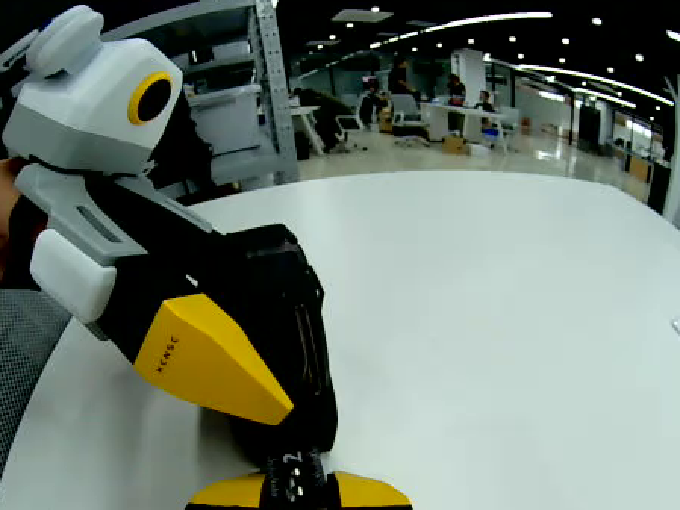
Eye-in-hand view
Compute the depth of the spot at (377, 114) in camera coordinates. Around 517.8cm
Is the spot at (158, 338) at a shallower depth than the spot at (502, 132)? Yes
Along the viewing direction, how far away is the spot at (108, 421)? Around 14.1cm
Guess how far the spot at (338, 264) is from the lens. Around 29.8cm
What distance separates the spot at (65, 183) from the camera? Around 8.6cm
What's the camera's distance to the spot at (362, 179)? Around 55.5cm
